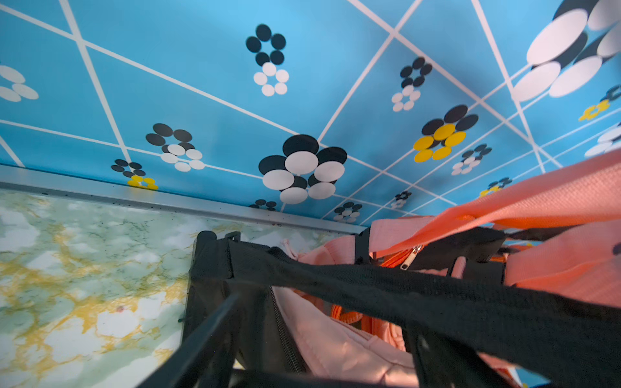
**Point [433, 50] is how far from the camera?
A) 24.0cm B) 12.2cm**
A)

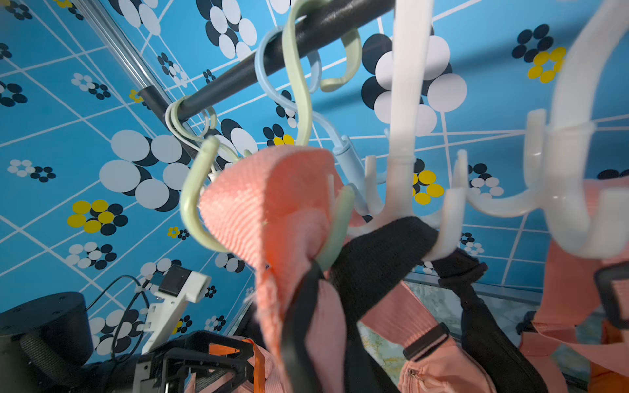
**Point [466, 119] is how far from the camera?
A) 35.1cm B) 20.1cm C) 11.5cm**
A)

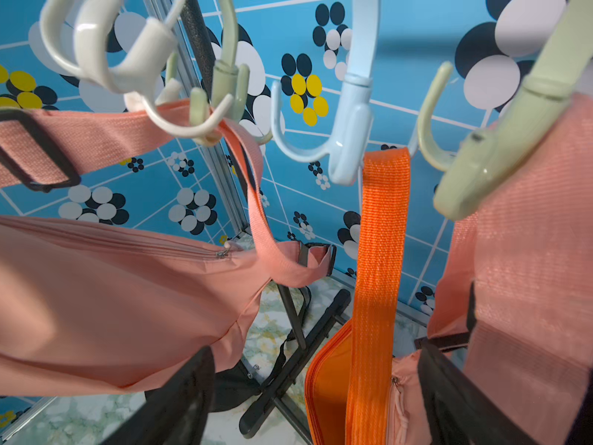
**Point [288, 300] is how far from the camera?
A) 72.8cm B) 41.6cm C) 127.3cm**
B)

